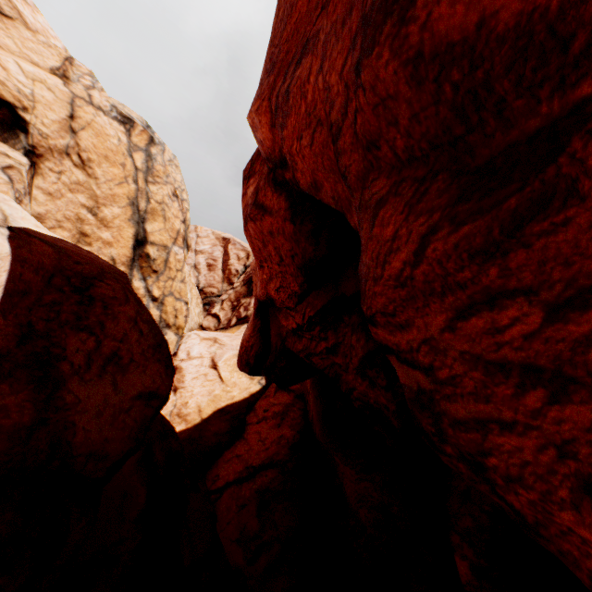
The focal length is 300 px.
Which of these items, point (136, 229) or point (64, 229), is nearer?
point (64, 229)

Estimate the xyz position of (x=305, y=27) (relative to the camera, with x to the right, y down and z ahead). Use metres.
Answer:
(0.12, -3.23, 3.55)

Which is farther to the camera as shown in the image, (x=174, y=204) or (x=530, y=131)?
(x=174, y=204)

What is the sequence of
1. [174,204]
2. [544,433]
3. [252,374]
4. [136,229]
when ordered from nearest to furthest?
[544,433], [252,374], [136,229], [174,204]

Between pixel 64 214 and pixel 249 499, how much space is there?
55.0ft

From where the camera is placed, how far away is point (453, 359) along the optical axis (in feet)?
7.97

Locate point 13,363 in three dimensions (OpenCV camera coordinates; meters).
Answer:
(-3.35, 0.79, 3.50)

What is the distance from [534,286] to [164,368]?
496 cm

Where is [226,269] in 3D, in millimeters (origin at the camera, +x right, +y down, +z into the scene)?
(-9032, -3409, 38281)

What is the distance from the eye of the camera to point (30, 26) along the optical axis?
1524 centimetres

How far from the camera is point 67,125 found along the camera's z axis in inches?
580

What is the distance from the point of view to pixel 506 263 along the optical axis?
190cm

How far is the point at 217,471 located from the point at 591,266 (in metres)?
18.6

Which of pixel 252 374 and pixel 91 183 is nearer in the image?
pixel 252 374

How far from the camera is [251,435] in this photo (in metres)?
17.5

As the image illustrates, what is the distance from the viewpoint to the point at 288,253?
628cm

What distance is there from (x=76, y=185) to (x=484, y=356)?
63.1 feet

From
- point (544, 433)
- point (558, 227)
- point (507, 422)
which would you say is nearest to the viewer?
point (558, 227)

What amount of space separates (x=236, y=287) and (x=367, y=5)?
2797cm

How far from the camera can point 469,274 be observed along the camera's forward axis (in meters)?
2.06

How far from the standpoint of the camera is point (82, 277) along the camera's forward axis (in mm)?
4105

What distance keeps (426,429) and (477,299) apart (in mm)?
1526

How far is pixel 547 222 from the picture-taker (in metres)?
1.70
